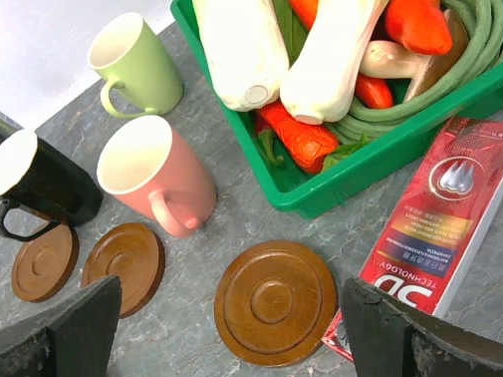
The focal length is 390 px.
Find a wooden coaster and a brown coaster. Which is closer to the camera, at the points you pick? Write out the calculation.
Wooden coaster: at (47, 259), depth ~ 49.6 cm
Brown coaster: at (277, 294), depth ~ 33.3 cm
Depths: 33.3 < 49.6
Closer to the camera: brown coaster
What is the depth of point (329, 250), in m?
0.335
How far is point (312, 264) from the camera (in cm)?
32.5
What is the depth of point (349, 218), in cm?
33.9
